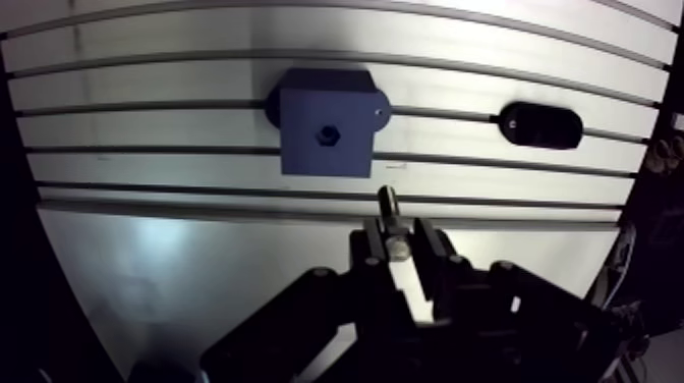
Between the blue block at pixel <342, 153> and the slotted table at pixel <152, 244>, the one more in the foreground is the blue block.
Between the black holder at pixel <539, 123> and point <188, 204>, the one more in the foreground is the black holder at pixel <539, 123>.
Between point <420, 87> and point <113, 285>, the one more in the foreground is point <420, 87>.
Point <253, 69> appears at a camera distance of 35 centimeters.
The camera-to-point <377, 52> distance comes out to 34 centimeters.
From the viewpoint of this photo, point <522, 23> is 32 centimeters away.
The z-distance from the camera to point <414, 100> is 36 centimeters.
